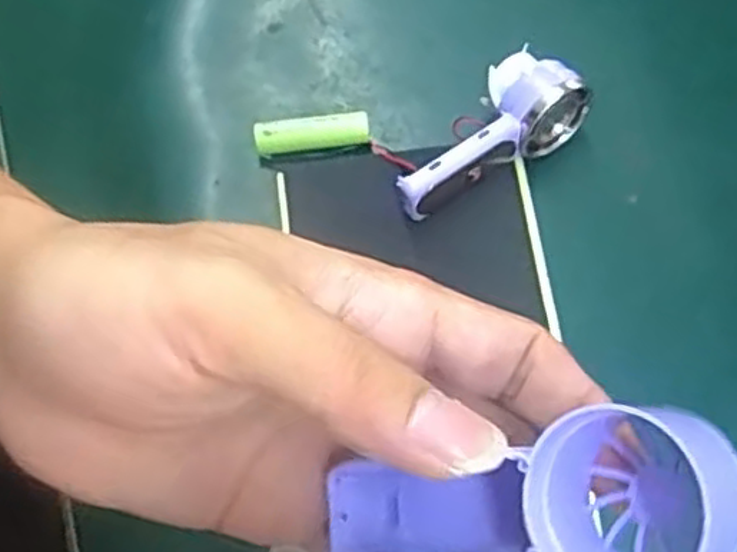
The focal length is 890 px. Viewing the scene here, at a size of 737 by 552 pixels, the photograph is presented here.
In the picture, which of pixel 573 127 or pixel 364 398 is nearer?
pixel 364 398

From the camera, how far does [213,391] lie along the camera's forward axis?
190 millimetres

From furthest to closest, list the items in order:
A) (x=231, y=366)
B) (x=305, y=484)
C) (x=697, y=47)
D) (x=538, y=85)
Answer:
(x=697, y=47) → (x=538, y=85) → (x=305, y=484) → (x=231, y=366)

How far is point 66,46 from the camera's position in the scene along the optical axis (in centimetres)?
42.9

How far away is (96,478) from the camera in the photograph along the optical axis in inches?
8.88

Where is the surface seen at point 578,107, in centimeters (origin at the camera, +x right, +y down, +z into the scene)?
(9.3, -7.4, 38.6)

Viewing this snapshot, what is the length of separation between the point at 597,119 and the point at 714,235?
77mm

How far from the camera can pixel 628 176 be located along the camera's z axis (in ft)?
1.30

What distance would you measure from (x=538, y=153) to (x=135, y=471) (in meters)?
0.24

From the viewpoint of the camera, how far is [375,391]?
18.6 cm

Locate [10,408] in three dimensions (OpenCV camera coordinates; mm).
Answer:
(-85, 31, 221)

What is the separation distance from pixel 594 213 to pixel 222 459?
8.94 inches

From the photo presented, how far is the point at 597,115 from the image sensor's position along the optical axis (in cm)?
41.2

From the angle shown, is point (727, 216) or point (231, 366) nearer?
point (231, 366)

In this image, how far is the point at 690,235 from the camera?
383 millimetres

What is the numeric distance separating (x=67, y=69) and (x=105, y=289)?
271mm

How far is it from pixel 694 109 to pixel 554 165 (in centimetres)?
7.7

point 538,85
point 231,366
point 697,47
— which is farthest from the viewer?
point 697,47

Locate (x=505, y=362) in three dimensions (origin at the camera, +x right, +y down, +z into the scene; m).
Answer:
(0.034, 0.021, 0.218)

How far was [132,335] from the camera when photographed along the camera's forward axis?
183 millimetres

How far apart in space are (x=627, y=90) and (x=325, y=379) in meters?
0.29

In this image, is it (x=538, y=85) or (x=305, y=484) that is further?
(x=538, y=85)

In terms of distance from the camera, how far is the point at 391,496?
0.22m
